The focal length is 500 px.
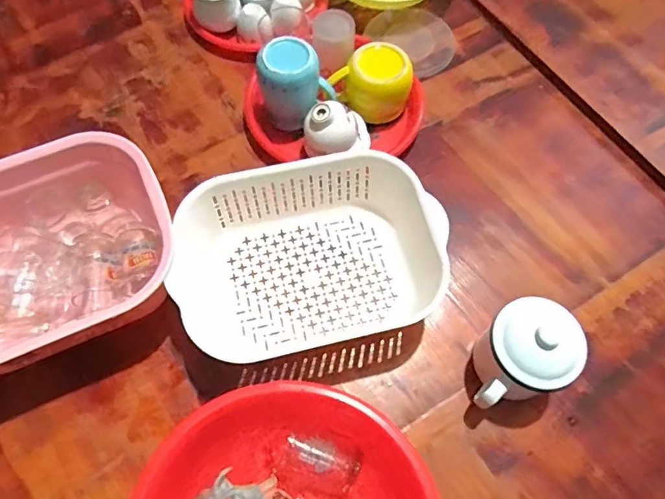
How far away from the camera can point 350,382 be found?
0.580 meters

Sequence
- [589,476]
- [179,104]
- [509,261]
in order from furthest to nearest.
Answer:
[179,104] → [509,261] → [589,476]

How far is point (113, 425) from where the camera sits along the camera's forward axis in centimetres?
55.7

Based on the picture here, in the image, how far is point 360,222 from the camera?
2.184 ft

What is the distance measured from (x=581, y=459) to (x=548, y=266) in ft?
0.753

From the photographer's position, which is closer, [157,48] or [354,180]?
[354,180]

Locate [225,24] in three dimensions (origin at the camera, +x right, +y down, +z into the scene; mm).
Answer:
(-171, -359, 798)

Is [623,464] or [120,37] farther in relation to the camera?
[120,37]

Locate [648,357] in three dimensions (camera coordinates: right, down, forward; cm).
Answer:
(37.4, 12.8, 59.1)

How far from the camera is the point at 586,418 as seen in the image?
56.3cm

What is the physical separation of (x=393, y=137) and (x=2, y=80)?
1.996ft

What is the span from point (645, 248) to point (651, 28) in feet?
1.304

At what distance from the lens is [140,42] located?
801 millimetres

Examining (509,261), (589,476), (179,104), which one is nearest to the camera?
(589,476)

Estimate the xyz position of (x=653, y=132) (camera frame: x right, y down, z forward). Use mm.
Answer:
(459, -167, 714)

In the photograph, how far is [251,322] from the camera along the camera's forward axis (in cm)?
60.9

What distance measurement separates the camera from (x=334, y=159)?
1.963 feet

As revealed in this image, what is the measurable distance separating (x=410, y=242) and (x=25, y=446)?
0.503 meters

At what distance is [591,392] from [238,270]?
444mm

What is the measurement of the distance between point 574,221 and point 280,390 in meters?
0.453

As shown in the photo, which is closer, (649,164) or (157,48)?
(649,164)

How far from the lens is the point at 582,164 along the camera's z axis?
70.0 centimetres

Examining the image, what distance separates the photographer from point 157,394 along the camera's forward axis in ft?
1.871
